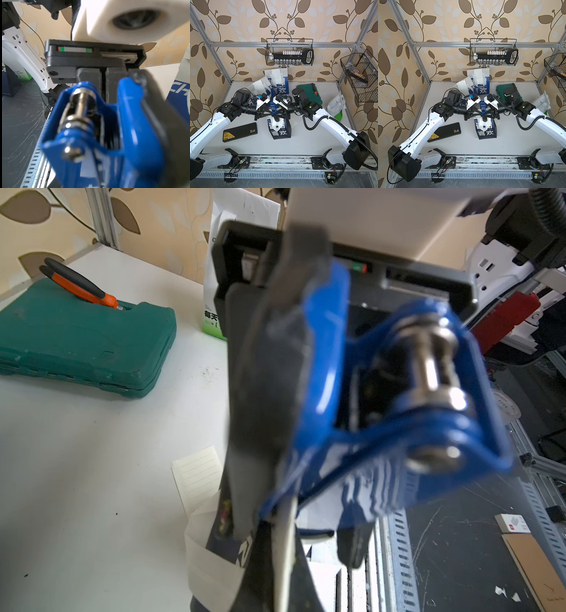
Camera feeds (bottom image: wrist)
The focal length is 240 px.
Distance of point (451, 535) from the lens? 43.8 centimeters.
Distance of point (160, 572) from the lens? 28.9 centimeters.
Distance of the loose lined slip seen at (196, 478) from the lens? 36.3 centimeters.
Distance of point (241, 207) from the lens? 39.7 centimeters.
Distance of point (5, 444) from the lens? 31.1 centimeters.
Distance of point (175, 387) from the lens? 44.1 centimeters.
